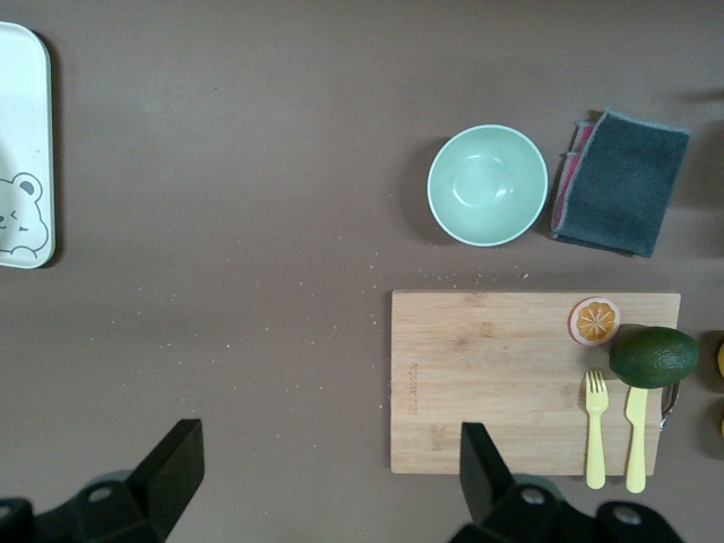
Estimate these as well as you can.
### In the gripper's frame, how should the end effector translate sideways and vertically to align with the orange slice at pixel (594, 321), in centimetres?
right: 27.6 cm and down: 3.4 cm

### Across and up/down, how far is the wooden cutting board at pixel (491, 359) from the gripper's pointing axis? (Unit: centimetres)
right: 16.2 cm and down: 8.1 cm

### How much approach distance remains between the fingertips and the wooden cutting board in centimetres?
around 34.0 cm

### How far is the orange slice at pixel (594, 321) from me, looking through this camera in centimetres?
around 49.7 cm

